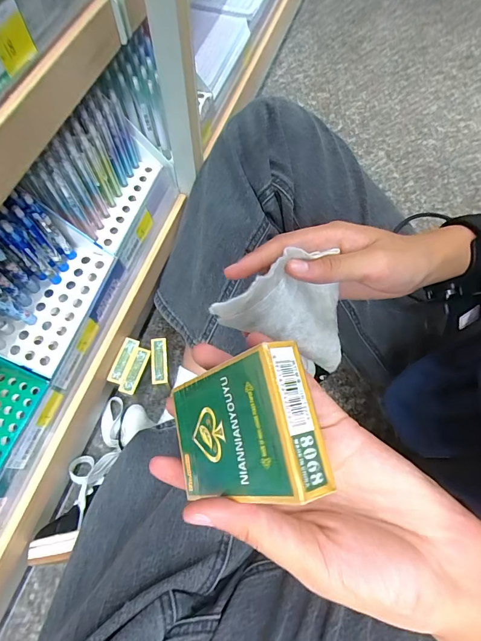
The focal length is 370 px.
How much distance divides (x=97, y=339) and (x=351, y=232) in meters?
0.31

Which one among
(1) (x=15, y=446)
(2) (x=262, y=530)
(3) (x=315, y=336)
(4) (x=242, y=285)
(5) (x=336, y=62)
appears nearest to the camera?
(2) (x=262, y=530)

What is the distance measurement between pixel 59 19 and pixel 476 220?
37.0cm

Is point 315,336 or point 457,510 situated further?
point 315,336

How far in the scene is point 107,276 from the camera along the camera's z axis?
430 mm

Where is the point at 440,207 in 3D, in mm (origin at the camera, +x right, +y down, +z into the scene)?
(363, -206, 678)

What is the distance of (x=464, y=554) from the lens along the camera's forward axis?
158mm

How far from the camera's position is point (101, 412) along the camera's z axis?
1.670 ft

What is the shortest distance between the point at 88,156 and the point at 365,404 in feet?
1.54

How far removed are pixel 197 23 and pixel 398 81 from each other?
1.446 feet

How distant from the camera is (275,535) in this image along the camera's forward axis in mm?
153

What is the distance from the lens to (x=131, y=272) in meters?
0.46

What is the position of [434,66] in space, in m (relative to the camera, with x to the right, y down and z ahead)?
(0.427, -0.561, 0.822)

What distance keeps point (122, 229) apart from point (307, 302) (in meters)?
0.28

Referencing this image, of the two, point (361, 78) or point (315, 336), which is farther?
point (361, 78)

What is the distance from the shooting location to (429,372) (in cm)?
34.6

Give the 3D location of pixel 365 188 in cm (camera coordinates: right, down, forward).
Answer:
(14.2, -15.1, 42.6)

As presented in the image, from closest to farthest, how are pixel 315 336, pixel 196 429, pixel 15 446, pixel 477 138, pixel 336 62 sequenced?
pixel 196 429
pixel 315 336
pixel 15 446
pixel 477 138
pixel 336 62

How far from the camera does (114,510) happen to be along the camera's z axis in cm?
36.7

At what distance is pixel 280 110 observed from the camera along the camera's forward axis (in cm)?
40.9

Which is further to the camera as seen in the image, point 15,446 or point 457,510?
point 15,446

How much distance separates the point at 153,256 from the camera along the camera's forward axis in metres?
0.50

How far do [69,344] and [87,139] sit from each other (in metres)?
0.21
